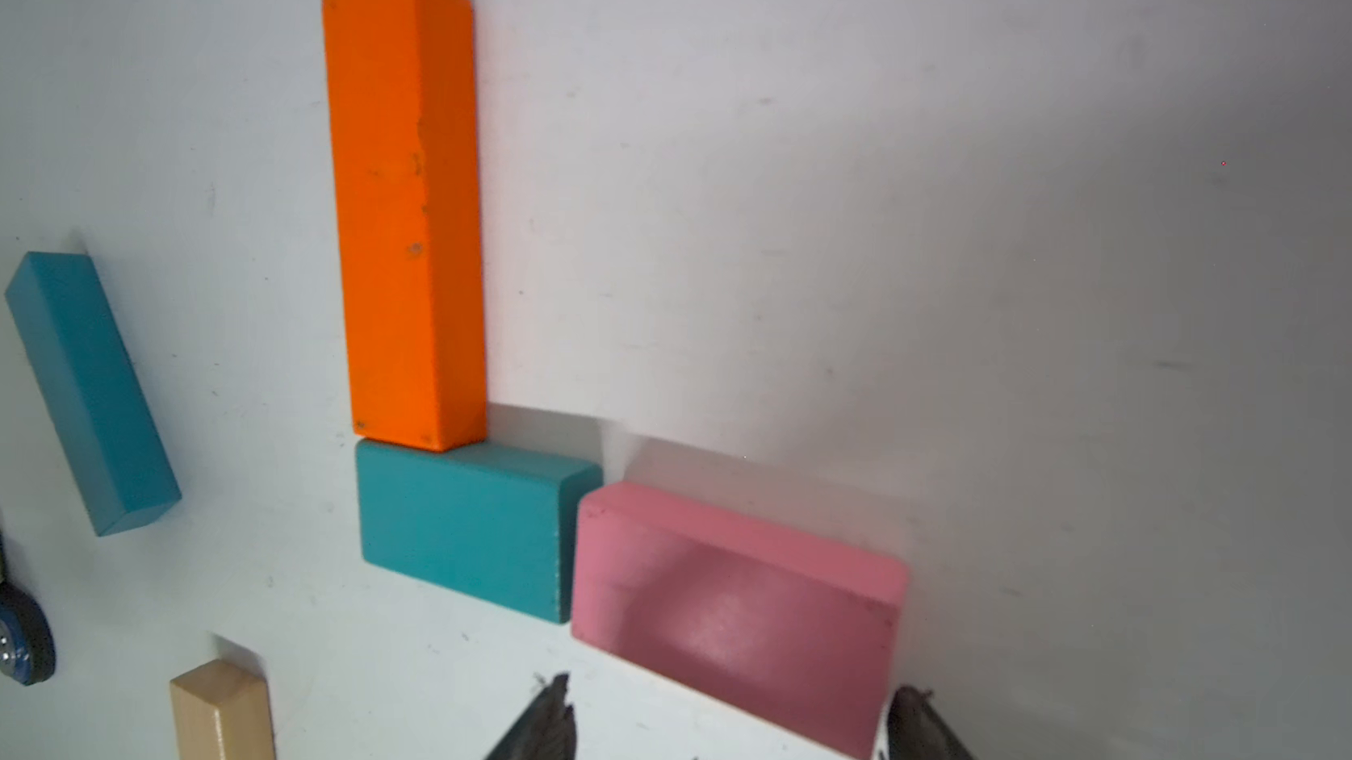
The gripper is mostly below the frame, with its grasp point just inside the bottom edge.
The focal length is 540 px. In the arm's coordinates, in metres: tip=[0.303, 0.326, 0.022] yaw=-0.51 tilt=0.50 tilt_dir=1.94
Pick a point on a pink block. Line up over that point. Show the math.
Pink block: pixel (736, 623)
Spot straight below the gripper: (768, 672)
Offset right in the picture ≈ 0.000 m
Offset up in the picture ≈ 0.020 m
Picture right, in the arm's axes = (cos(yaw), sin(yaw)) = (cos(-0.51), sin(-0.51)) = (0.873, -0.488)
Picture up, in the arm's axes = (-sin(yaw), cos(yaw)) = (0.488, 0.873)
Move = offset right × picture right + offset up × picture up = 0.000 × (0.873, -0.488) + 0.020 × (0.488, 0.873) = (0.010, 0.017) m
Goal = tip + move = (0.303, 0.326) + (0.010, 0.017) = (0.313, 0.343) m
Length of the move = √(0.010² + 0.017²) = 0.01972 m
Lined up already (within 0.02 m)? 0.01972 < 0.02, so yes
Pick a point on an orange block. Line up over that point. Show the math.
Orange block: pixel (403, 211)
Spot straight below the gripper: (768, 672)
Offset right in the picture ≈ -0.073 m
Offset up in the picture ≈ 0.084 m
Picture right, in the arm's axes = (cos(yaw), sin(yaw)) = (cos(-0.51), sin(-0.51)) = (0.873, -0.488)
Picture up, in the arm's axes = (-sin(yaw), cos(yaw)) = (0.488, 0.873)
Move = offset right × picture right + offset up × picture up = -0.073 × (0.873, -0.488) + 0.084 × (0.488, 0.873) = (-0.023, 0.109) m
Goal = tip + move = (0.303, 0.326) + (-0.023, 0.109) = (0.280, 0.435) m
Length of the move = √((-0.023)² + 0.109²) = 0.111 m
Lined up already (within 0.02 m)? 0.111 ≥ 0.02, so no
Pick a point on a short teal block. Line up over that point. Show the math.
Short teal block: pixel (462, 530)
Spot straight below the gripper: (768, 672)
Offset right in the picture ≈ -0.062 m
Offset up in the picture ≈ 0.024 m
Picture right, in the arm's axes = (cos(yaw), sin(yaw)) = (cos(-0.51), sin(-0.51)) = (0.873, -0.488)
Picture up, in the arm's axes = (-sin(yaw), cos(yaw)) = (0.488, 0.873)
Move = offset right × picture right + offset up × picture up = -0.062 × (0.873, -0.488) + 0.024 × (0.488, 0.873) = (-0.042, 0.051) m
Goal = tip + move = (0.303, 0.326) + (-0.042, 0.051) = (0.261, 0.377) m
Length of the move = √((-0.042)² + 0.051²) = 0.066 m
Lined up already (within 0.02 m)? 0.066 ≥ 0.02, so no
